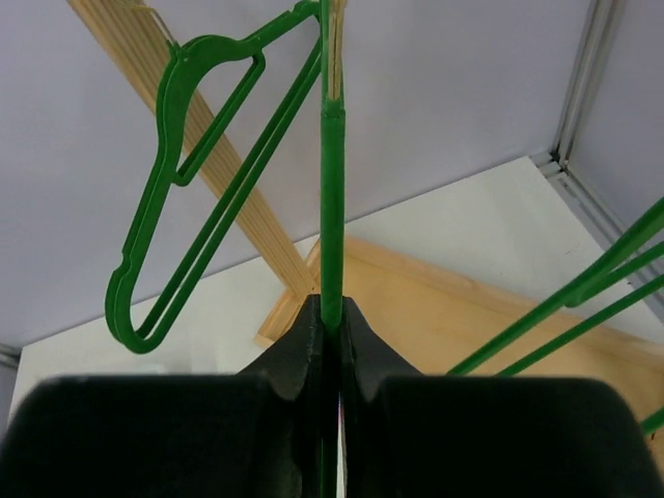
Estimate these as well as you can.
### How far is the surface at (403, 224) from where the picture was taken? Measure in cm.
76.6 centimetres

### Range to the surface at (448, 288)? Measure in cm.
65.6 centimetres

### Report the depth value at the surface at (378, 309). Measure in cm.
68.4 centimetres

### Given the surface at (507, 475) and the surface at (292, 265), return the one farther from the camera.
The surface at (292, 265)

